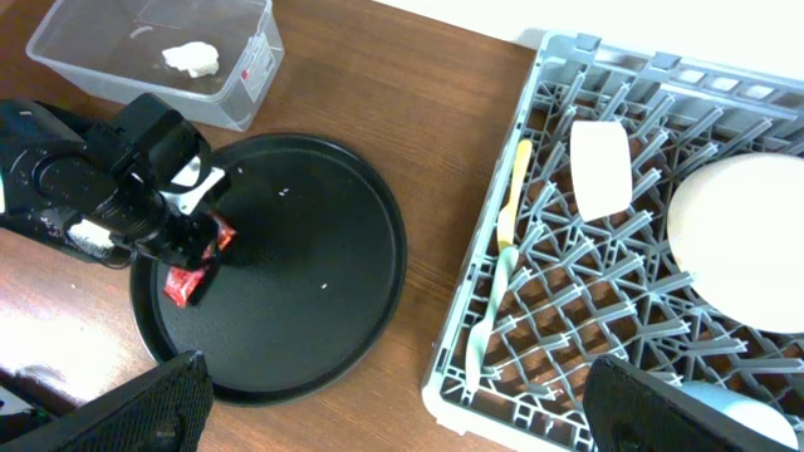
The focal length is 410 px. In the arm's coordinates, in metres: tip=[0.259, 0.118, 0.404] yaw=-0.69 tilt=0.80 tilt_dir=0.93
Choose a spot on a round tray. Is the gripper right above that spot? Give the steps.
Round tray: pixel (292, 314)
Spot straight below the gripper: (417, 380)
Error right in the image ≈ -0.159 m
Error up in the image ≈ 0.076 m
Image right, in the arm's axes = (cos(yaw), sin(yaw)) = (cos(-0.69), sin(-0.69)) = (0.771, -0.637)
Image up, in the arm's axes = (-sin(yaw), cos(yaw)) = (0.637, 0.771)
Move = error right × image right + error up × image up = -0.159 × (0.771, -0.637) + 0.076 × (0.637, 0.771) = (-0.074, 0.160) m
New position = tip + move = (0.259, 0.118) + (-0.074, 0.160) = (0.185, 0.278) m
Length of the move = √((-0.074)² + 0.160²) = 0.176 m
Lined up (within 0.02 m)? 0.176 ≥ 0.02, so no
